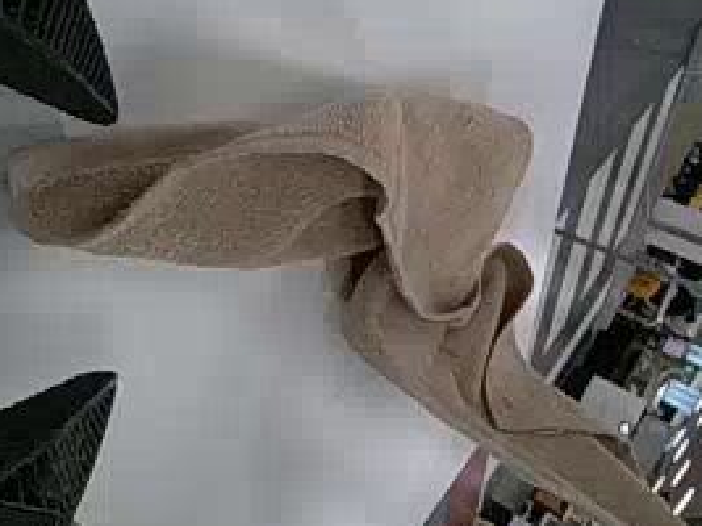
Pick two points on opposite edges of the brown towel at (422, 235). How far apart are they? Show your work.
True size ≈ 17.9 cm
Opposite edges: (363, 353), (487, 109)
Size in pixels = √((487 - 363)² + (353 - 109)²) = 274 px
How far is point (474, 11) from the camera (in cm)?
36.9
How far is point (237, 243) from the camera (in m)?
0.241
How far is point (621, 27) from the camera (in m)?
3.467
